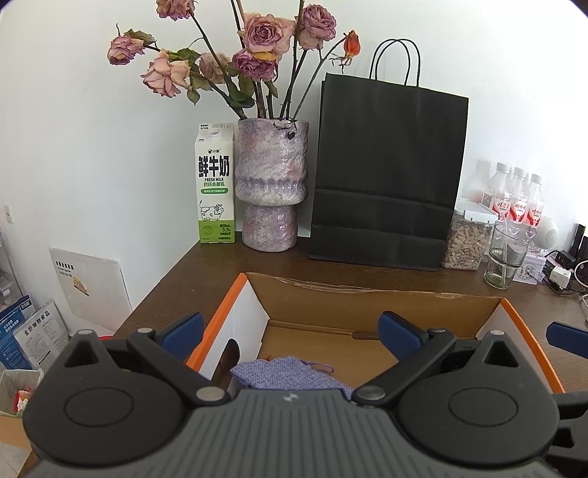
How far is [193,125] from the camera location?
53.7 centimetres

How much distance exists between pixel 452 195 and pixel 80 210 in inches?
38.62

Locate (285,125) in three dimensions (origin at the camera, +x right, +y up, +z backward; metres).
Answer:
(-0.010, 0.191, -0.406)

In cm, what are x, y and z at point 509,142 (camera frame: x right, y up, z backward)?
(49.9, 23.6, -44.7)

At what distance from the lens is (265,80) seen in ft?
1.123

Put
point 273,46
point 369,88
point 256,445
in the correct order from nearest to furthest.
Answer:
point 256,445 → point 273,46 → point 369,88

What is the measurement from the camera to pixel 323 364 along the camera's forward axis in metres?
0.270

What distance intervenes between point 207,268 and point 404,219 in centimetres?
34.9

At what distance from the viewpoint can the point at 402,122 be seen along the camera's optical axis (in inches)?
15.56

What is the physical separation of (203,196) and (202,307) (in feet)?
0.754

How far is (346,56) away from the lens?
27.3 cm

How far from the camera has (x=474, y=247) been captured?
1.493 ft

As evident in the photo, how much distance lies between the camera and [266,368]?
0.740 ft

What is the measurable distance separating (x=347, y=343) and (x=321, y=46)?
1.335 feet

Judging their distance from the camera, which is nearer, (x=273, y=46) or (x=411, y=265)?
(x=273, y=46)

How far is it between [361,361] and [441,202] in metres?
0.309

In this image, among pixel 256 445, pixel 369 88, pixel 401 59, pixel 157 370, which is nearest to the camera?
pixel 256 445

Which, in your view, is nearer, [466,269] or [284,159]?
[284,159]

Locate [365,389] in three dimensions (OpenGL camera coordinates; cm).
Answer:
(1.9, -3.6, -6.1)

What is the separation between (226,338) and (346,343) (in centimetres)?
14.5

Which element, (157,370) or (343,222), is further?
(343,222)

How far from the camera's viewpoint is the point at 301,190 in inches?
18.80

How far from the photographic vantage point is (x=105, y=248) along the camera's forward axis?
0.715 metres
